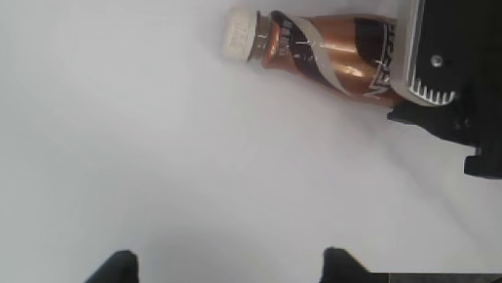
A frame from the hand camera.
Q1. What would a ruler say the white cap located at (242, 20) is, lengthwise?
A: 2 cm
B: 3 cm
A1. B

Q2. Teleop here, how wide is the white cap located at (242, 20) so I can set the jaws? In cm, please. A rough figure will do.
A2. 2 cm.

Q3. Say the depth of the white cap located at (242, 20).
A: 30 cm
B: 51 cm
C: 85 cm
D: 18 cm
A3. A

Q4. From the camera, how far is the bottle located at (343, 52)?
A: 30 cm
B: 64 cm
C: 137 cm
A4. A

